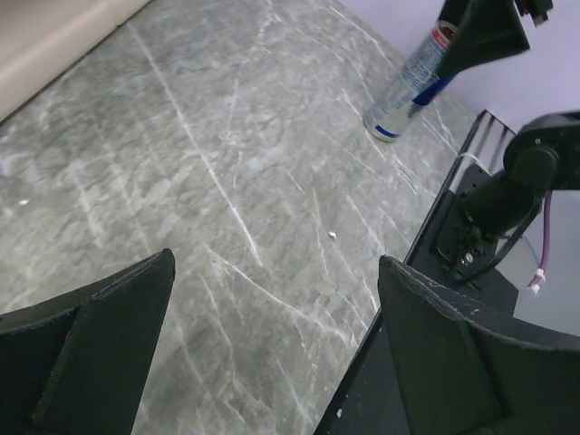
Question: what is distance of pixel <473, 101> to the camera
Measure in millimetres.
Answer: Around 619 millimetres

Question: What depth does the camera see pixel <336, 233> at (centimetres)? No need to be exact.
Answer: Around 34 centimetres

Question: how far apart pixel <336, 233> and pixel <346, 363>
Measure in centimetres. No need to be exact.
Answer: Around 12 centimetres

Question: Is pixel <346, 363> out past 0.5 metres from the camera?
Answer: No

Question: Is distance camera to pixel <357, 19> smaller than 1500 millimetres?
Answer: Yes

